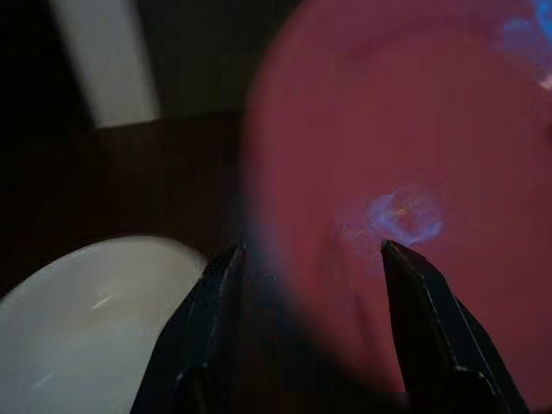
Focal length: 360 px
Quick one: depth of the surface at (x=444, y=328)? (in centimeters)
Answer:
7.2
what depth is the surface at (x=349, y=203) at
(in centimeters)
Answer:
14.5
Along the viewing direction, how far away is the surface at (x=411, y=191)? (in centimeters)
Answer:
15.6
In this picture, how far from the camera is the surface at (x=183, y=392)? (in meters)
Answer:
0.065
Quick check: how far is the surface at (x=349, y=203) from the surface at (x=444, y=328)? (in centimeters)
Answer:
7.7
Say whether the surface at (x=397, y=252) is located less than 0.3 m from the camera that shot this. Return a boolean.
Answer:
True
